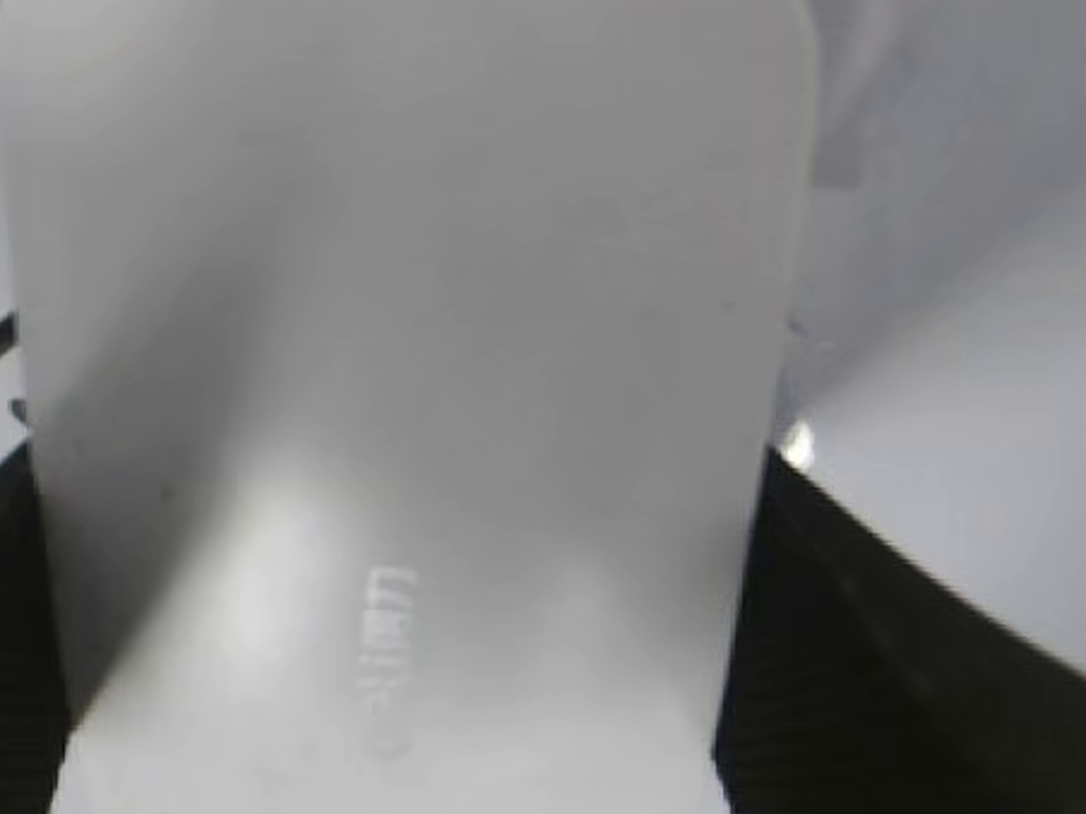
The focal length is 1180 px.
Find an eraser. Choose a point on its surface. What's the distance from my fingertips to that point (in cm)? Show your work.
Where the fingertips would meet: at (385, 505), depth ≈ 12.1 cm
Eraser: at (402, 282), depth ≈ 8.9 cm
Forward = object depth - fingertip depth = 8.9 - 12.1 = -3.2 cm
Right of the fingertips ≈ 0.2 cm
Down from the fingertips ≈ -2.4 cm
Straight-line distance = √(forward² + right² + down²) = √((-3.2)² + 0.2² + (-2.4)²) = 4.0 cm
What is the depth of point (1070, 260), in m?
0.14
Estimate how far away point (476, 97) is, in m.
0.09
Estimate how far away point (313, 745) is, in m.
0.10
